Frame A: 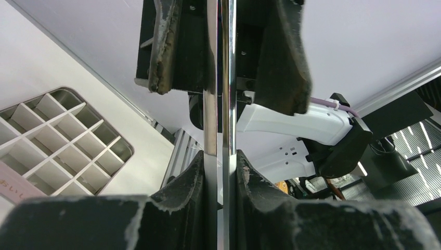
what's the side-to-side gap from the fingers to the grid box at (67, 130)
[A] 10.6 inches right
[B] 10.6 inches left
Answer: [B] 10.6 inches left
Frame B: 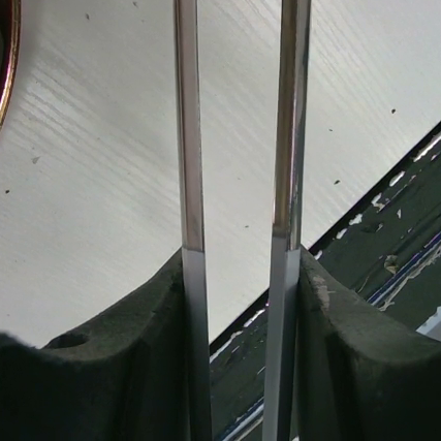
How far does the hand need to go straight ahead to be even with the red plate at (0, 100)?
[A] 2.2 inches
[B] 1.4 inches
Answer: [A] 2.2 inches
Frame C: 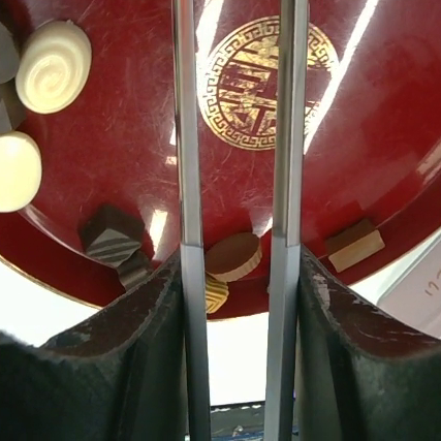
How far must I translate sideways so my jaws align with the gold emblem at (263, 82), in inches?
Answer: 0.4 inches right
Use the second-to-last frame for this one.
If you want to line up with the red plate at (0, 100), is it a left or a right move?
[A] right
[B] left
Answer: [B] left
